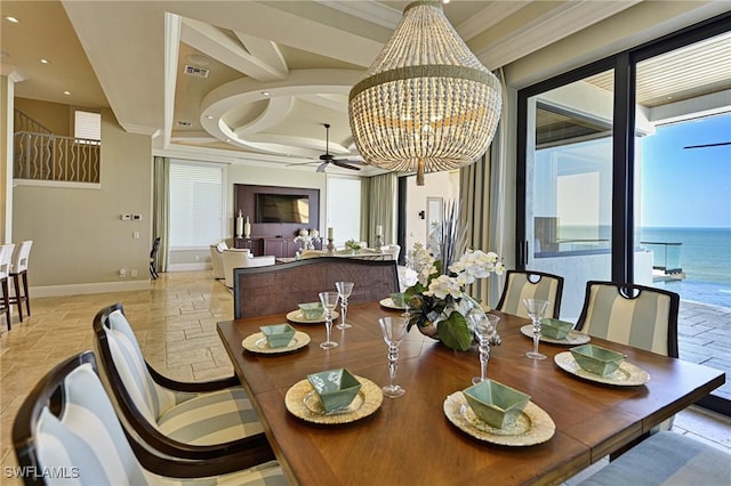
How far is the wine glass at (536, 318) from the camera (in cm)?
143.4
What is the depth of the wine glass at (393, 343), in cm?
117.0
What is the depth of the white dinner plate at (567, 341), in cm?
161.3
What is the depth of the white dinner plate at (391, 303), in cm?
219.5
